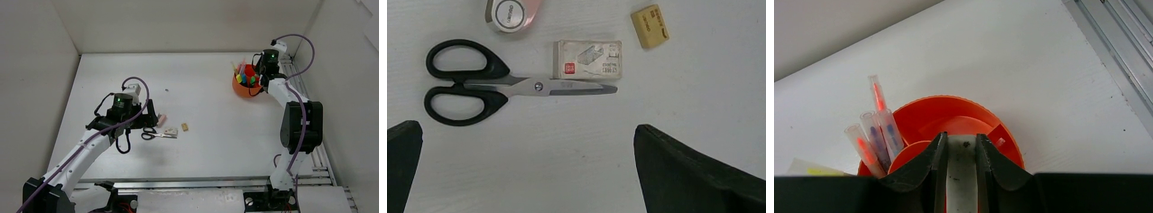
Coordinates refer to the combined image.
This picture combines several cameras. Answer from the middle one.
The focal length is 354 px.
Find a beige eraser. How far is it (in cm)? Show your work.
Position in the image: (650, 26)
Edges: (643, 9), (657, 46)
Apparent size = sqrt((657 - 643)**2 + (46 - 9)**2) = 40 px
Real size ~ 3.4 cm
Distance from the camera = focal length * real size / apparent size = 354 * 3.4 / 40 = 30.1 cm
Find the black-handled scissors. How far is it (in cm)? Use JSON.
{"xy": [490, 84], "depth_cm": 26.9}
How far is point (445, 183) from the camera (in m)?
0.271
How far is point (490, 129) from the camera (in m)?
0.277
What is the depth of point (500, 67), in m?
0.268
